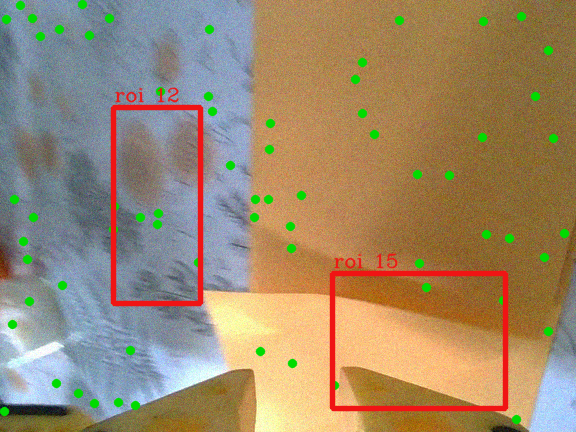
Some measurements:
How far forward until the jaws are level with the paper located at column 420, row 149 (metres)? Close to 0.034 m.
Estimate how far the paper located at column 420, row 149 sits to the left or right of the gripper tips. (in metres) 0.033 m to the right to line up with the paper located at column 420, row 149.
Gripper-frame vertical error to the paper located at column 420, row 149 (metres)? Target offset 0.049 m up.
